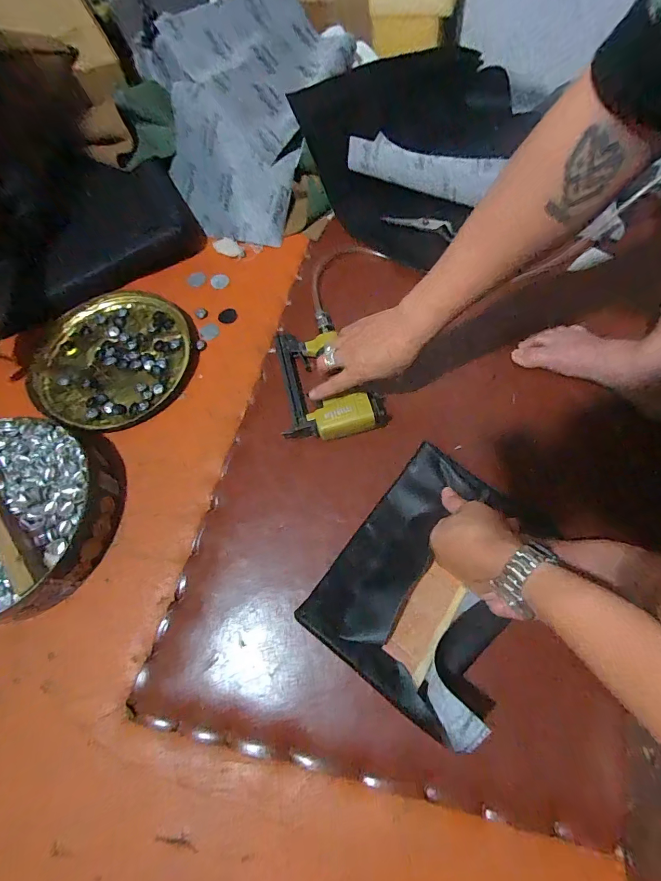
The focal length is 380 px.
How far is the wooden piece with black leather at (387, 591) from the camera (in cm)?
44.3
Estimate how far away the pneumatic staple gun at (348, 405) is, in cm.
57.2
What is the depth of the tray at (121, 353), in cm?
62.8
